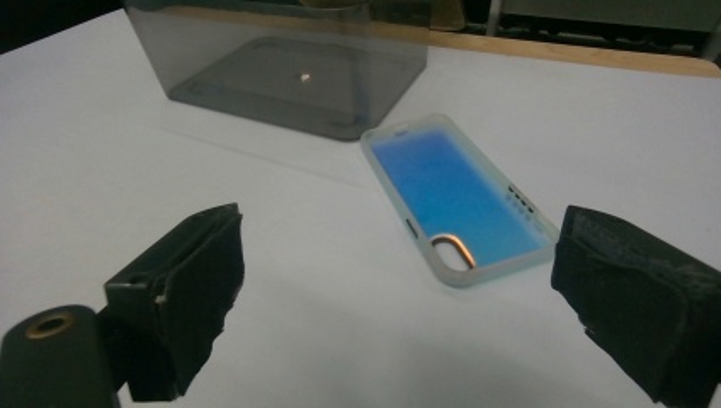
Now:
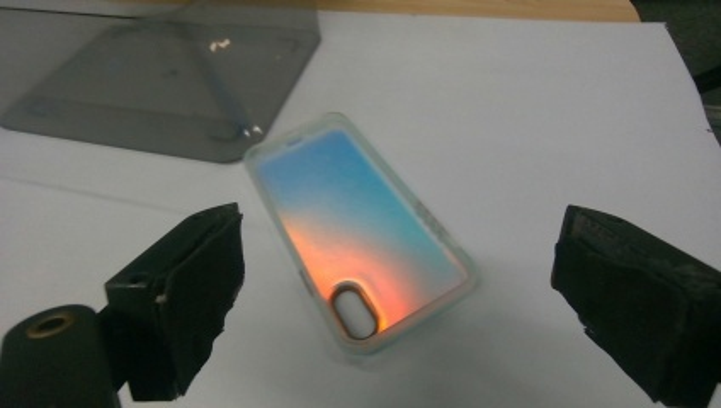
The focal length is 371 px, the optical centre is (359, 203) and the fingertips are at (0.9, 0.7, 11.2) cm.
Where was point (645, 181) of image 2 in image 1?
out of view
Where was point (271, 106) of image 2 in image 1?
[383, 106]
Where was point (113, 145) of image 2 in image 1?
[253, 118]
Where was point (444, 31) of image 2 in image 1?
[536, 69]
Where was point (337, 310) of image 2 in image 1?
[436, 251]
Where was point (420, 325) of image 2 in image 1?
[505, 274]
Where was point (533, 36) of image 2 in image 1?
[617, 80]
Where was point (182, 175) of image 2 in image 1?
[308, 145]
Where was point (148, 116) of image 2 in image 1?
[282, 102]
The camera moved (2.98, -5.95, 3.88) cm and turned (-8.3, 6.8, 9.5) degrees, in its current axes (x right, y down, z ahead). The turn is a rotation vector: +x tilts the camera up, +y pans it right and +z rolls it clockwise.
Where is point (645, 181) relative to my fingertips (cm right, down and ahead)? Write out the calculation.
Same point in image 1: out of view, so can't triangulate
Estimated depth ≈ 20.9 cm
Right of the camera ≈ 16.3 cm
Down from the camera ≈ -1.3 cm
Offset = (right, down, depth) − fingertips = (16.3, -1.3, 20.9) − (0.9, 0.7, 11.2) = (15.4, -2.0, 9.7) cm
Would closing now pinch that exact spot? no
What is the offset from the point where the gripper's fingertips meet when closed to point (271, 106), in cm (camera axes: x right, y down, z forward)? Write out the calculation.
Same point in image 1: (383, 106)
Lens distortion: small
Without the rotation = (383, 106) rotated by (8.3, -6.8, -9.5) degrees = (317, 47)
Parallax in y = 47 − 106 = -59 px
Pixels from centre = 47 − 203 = -156 px
Depth = (focal length × move down − pixels from centre × move ahead) / parallax = (371 × (-5.95) − (-156) × 3.88) / (-59) = (-2207.45 − (-605.28)) / (-59) = -1602.17 / (-59) = 27.2 cm
Right of the camera = (x − centre x) × depth / focal length = (271 − 359) × 27.2 / 371 = -6.5 cm
Down from the camera = (y − centre y) × depth / focal length = (106 − 203) × 27.2 / 371 = -7.1 cm
Offset = (right, down, depth) − fingertips = (-6.5, -7.1, 27.2) − (0.9, 0.7, 11.2) = (-7.4, -7.8, 16.0) cm
Would closing now pinch that exact spot? no
